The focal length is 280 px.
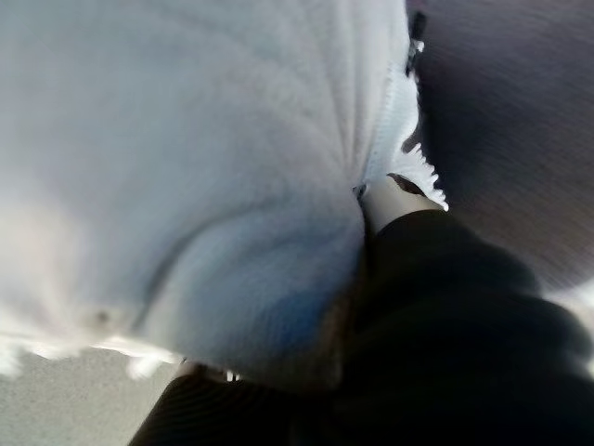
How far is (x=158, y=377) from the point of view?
52.8cm

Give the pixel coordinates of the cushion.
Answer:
[187, 139]

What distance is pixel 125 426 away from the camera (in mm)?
480
